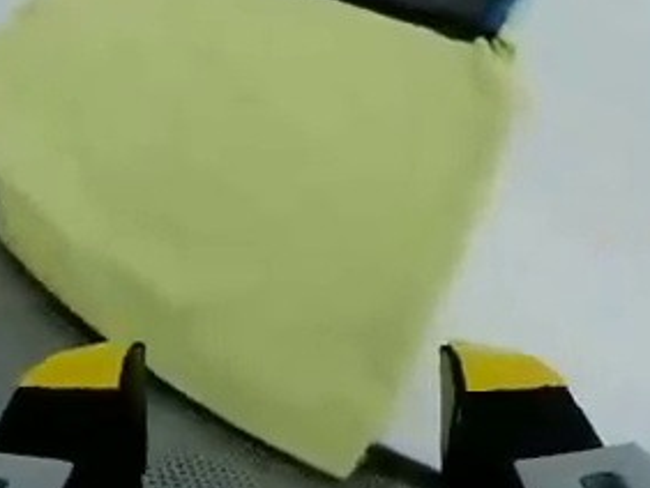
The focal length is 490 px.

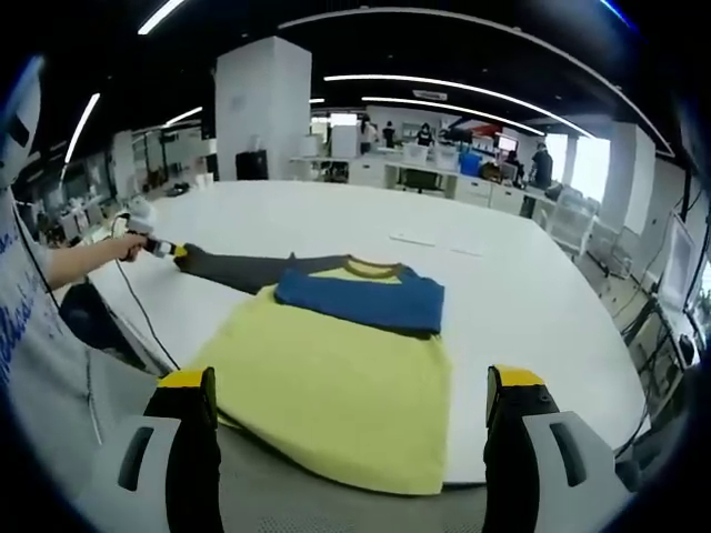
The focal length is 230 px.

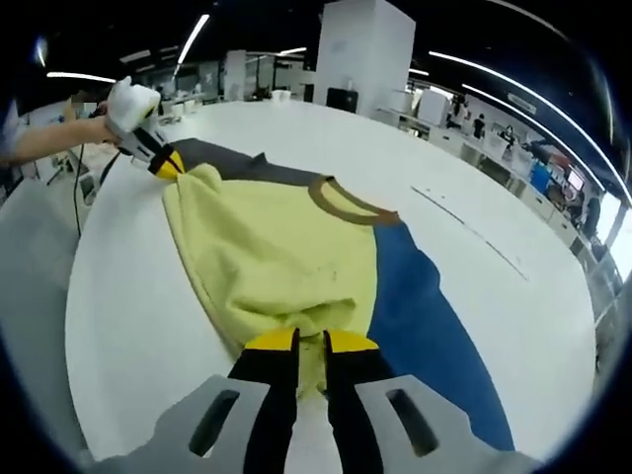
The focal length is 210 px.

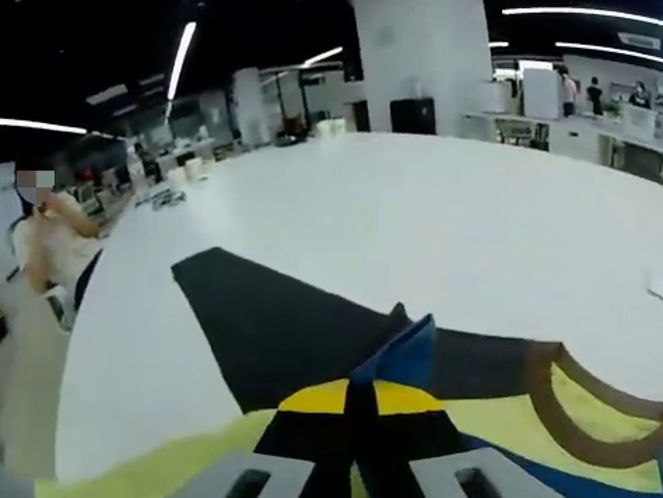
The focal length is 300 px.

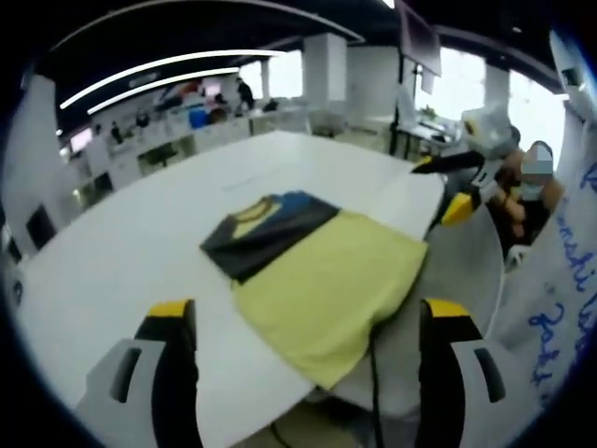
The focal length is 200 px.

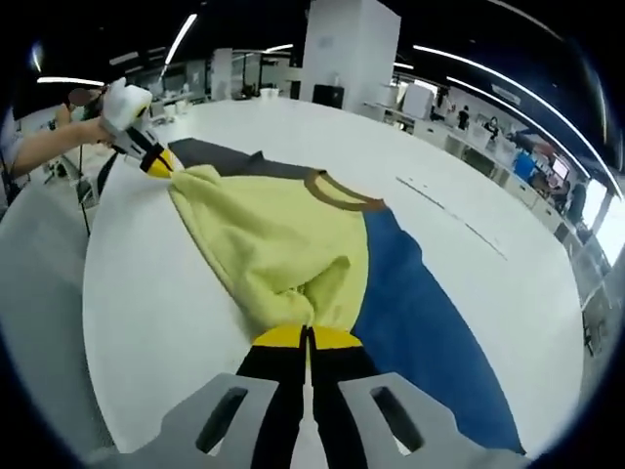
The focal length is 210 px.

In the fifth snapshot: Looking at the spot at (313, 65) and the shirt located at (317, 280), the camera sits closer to the shirt located at (317, 280).
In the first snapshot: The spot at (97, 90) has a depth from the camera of 25.7 cm.
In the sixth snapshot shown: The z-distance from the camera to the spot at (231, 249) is 21.1 cm.
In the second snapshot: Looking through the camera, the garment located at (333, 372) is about 29.7 cm away.
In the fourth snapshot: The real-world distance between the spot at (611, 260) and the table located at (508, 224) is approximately 15.5 cm.
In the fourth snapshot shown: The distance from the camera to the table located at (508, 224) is 34.8 cm.
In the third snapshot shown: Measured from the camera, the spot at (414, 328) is 14.8 cm away.
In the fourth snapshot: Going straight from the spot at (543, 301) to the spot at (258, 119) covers 602.5 cm.
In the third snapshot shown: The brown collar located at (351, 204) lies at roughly 27.7 cm from the camera.
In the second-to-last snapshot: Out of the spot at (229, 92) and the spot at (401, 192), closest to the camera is the spot at (401, 192).
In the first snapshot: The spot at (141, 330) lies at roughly 19.6 cm from the camera.
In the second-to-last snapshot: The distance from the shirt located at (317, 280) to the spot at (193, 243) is 30.5 cm.
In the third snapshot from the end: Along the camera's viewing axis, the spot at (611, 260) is 23.0 cm out.
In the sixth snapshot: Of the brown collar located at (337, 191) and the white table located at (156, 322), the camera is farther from the brown collar.
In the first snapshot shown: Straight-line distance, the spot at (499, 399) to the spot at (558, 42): 25.6 cm.
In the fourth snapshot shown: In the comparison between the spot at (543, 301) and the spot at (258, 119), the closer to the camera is the spot at (543, 301).
